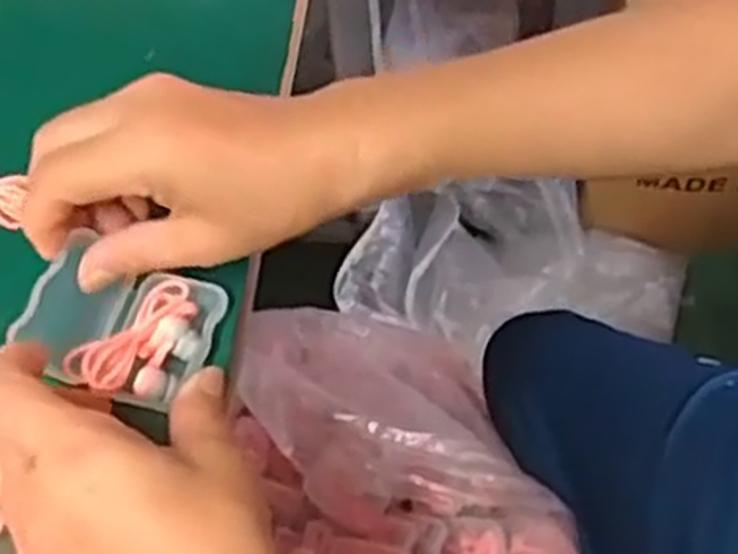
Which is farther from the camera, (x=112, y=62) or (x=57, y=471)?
(x=112, y=62)

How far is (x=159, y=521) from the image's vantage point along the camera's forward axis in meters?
0.322

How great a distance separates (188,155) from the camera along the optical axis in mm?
365

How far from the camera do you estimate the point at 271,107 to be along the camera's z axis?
1.291 ft

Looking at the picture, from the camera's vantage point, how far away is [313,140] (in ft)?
1.262

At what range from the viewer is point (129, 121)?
0.365m

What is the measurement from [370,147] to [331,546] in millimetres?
378

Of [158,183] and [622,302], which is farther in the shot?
[622,302]

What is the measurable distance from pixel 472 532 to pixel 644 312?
0.534 m

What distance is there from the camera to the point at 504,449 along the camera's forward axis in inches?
26.86

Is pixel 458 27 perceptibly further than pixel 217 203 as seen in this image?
Yes

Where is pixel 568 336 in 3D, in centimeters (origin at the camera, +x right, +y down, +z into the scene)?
(14.1, 4.2, 72.5)

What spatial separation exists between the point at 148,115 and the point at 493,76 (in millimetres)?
131

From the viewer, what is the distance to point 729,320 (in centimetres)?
121.0

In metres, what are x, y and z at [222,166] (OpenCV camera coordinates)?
(-0.052, -0.039, 0.372)

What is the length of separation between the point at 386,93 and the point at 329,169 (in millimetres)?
39

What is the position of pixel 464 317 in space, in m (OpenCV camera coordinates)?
(0.099, 0.042, 1.072)

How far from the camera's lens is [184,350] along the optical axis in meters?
0.405

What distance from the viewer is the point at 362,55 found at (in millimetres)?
893

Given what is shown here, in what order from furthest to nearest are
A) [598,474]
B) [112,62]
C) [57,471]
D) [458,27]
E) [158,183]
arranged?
[458,27] → [598,474] → [112,62] → [158,183] → [57,471]

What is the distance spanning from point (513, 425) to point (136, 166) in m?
0.403

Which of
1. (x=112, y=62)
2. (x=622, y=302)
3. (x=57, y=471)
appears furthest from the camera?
(x=622, y=302)

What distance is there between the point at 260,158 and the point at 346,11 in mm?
511
